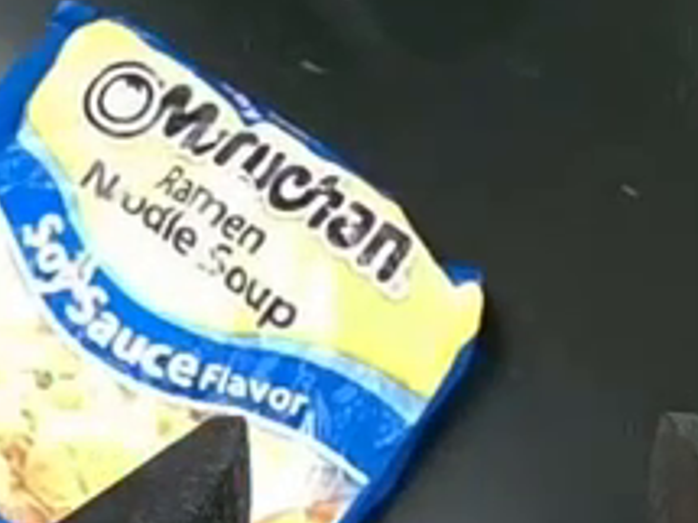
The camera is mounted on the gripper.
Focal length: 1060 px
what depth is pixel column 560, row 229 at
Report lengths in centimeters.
24.0 centimeters

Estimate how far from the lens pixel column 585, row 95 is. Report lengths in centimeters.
25.1 centimeters

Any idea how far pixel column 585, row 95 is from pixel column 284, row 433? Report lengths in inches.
4.2 inches

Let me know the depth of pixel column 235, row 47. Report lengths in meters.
0.286 meters

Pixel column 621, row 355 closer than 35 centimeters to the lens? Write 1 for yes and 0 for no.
1

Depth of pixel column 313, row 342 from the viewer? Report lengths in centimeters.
22.0 centimeters

